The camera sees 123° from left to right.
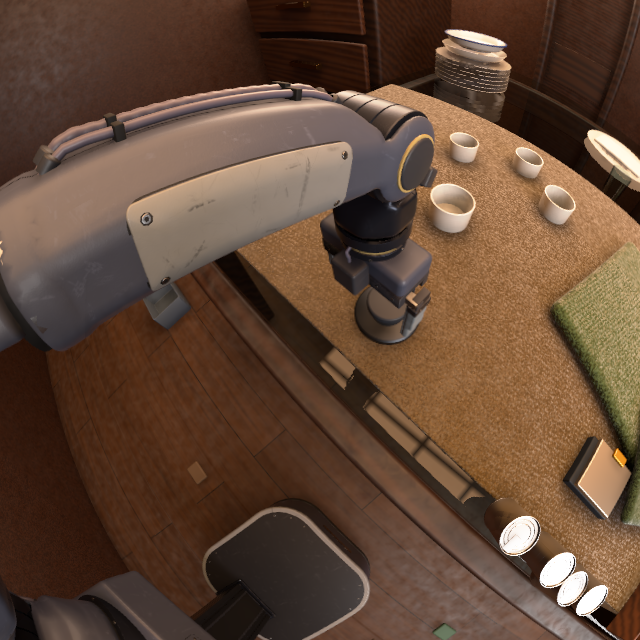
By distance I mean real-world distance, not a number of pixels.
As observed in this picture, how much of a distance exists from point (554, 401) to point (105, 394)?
1871mm

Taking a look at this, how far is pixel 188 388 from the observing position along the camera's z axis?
4.203ft

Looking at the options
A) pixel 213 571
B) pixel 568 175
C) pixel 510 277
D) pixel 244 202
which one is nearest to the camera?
pixel 244 202

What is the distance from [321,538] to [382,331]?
28.10 inches

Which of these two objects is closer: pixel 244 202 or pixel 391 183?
pixel 244 202

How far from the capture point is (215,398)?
1.243m

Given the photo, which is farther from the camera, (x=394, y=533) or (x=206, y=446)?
(x=206, y=446)

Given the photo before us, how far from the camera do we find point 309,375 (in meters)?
0.518

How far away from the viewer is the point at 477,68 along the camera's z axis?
2.339ft

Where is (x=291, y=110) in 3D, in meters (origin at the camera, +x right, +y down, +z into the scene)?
(-0.012, -0.090, 0.107)

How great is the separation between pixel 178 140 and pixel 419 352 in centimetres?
43.3

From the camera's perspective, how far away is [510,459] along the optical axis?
0.352 m

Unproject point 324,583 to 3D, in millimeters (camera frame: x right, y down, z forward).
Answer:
(14, 815, 672)

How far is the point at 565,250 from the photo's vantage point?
0.476 m

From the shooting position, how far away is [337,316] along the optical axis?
1.618ft

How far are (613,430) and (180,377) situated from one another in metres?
1.550

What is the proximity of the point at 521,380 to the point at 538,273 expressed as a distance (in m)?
0.223

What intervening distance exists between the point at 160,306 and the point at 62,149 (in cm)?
164.8

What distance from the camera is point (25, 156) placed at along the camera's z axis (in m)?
0.917

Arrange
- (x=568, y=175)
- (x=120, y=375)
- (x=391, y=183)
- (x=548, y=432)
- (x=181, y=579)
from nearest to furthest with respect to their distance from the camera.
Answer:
1. (x=391, y=183)
2. (x=548, y=432)
3. (x=568, y=175)
4. (x=181, y=579)
5. (x=120, y=375)

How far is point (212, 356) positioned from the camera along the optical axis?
52.40 inches

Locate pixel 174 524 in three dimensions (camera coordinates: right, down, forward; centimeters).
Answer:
(-65.5, 92.0, 101.4)

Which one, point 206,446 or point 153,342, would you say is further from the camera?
point 153,342
